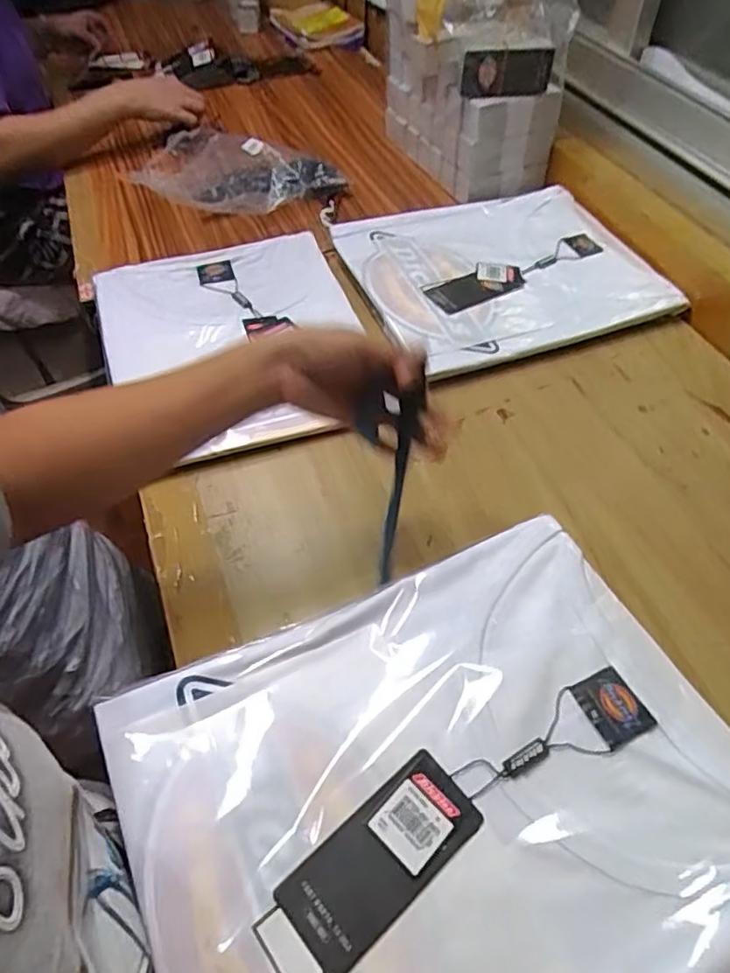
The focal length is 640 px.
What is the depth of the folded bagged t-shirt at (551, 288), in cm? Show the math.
Edges: (330, 229), (689, 306)
True span: about 43.3 cm
Span in the image = sqrt((689 - 330)^2 + (306 - 229)^2) = 367 px
Distance = focal length * true span / span in the image = 640 * 43.3 / 367 = 75.5 cm
